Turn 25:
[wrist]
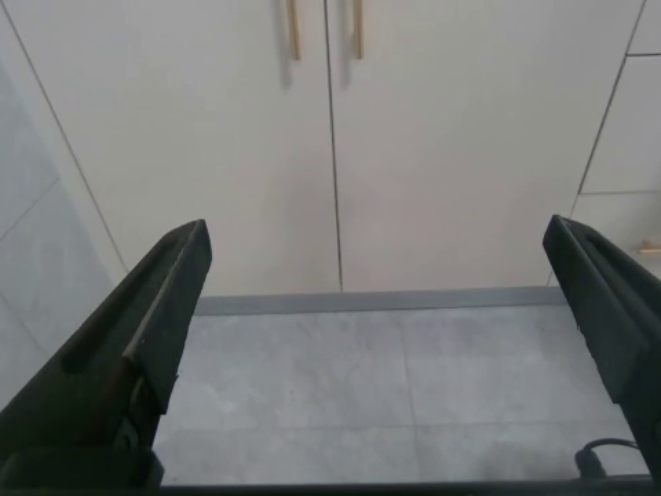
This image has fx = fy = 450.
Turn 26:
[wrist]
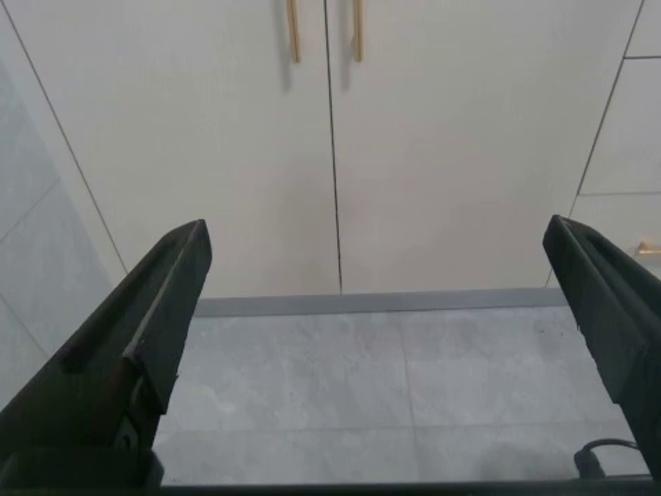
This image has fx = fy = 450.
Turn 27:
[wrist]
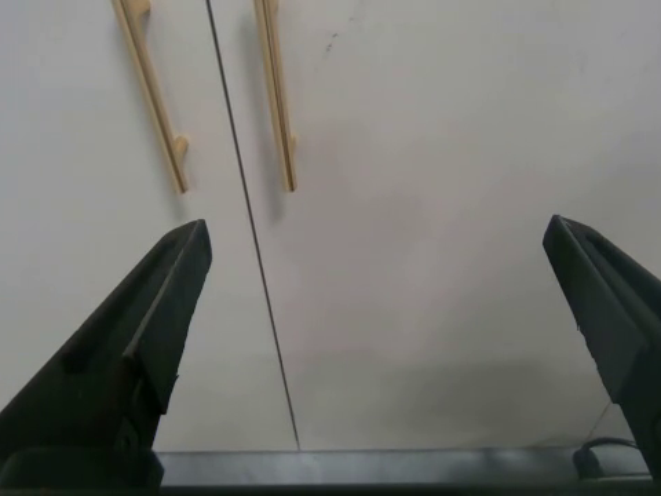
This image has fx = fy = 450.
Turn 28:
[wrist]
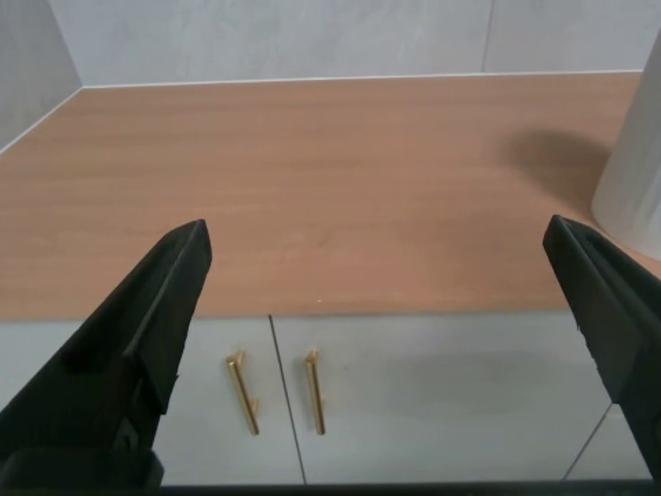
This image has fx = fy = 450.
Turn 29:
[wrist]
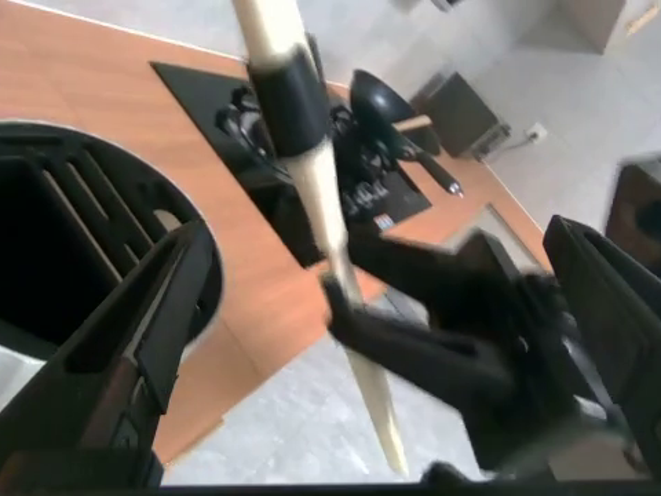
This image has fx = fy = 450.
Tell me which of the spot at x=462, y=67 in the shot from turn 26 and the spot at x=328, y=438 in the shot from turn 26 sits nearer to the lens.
spot at x=462, y=67 in the shot from turn 26
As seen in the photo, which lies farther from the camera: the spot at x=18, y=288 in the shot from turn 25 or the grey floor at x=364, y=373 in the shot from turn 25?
grey floor at x=364, y=373 in the shot from turn 25
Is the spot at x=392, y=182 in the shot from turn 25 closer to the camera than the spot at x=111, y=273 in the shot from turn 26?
Yes
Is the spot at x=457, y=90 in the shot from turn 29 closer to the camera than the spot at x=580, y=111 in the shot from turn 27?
No
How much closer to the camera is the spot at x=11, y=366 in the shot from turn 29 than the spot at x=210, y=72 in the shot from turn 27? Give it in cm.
11
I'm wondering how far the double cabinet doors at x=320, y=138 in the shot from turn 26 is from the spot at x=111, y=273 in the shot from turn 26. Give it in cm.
50
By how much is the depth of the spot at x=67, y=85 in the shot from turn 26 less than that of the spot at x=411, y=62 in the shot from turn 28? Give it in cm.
22
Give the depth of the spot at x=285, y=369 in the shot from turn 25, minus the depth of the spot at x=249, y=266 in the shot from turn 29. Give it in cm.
34
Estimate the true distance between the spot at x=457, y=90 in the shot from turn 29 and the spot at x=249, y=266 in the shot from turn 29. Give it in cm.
145
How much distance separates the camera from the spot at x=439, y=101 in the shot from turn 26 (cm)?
66
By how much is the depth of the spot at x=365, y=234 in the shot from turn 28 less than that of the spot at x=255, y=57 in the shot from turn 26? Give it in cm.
13
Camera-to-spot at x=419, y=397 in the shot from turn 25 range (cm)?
87
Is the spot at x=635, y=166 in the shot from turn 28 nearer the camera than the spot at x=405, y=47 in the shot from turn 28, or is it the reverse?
spot at x=635, y=166 in the shot from turn 28
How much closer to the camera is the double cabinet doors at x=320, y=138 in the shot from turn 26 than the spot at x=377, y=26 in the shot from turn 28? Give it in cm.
12
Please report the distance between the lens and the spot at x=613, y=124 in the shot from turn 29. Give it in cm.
177
